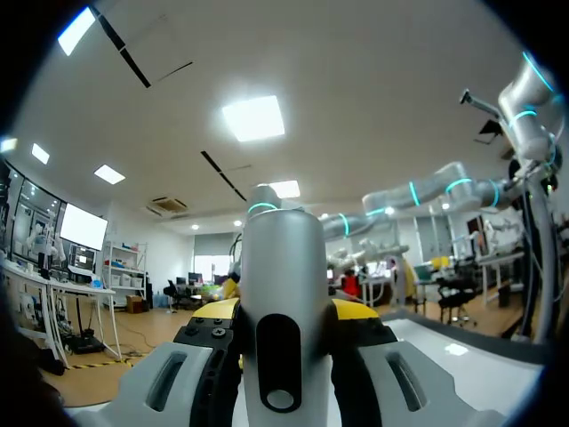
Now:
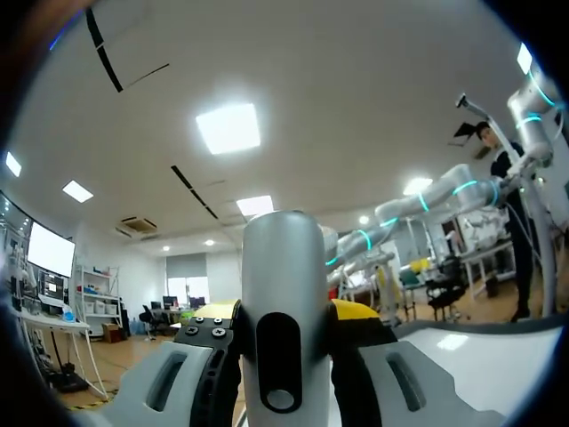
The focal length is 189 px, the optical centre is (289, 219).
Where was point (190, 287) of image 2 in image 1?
[216, 266]
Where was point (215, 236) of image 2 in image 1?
[243, 217]
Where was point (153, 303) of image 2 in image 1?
[178, 279]
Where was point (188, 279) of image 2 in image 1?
[214, 257]
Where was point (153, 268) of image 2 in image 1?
[181, 245]
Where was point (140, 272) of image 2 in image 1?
[168, 249]
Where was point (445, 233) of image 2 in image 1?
[470, 232]
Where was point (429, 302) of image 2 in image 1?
[439, 301]
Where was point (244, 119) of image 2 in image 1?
[268, 110]
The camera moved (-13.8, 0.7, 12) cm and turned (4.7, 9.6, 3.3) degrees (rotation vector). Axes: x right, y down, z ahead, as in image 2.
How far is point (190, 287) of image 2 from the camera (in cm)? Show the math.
Match in image 1: (216, 266)
Lens distortion: too large to triangulate
Estimated depth ≈ 491.4 cm
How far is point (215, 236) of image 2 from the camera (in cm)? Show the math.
Match in image 1: (243, 217)
Lens distortion: small
With the camera's turn undone = (243, 217) rotated by (-4.7, -9.6, -3.3) degrees = (208, 237)
Disparity in x = 208 − 215 = -7 px, too small to triangulate
Estimated depth ≈ 433.8 cm
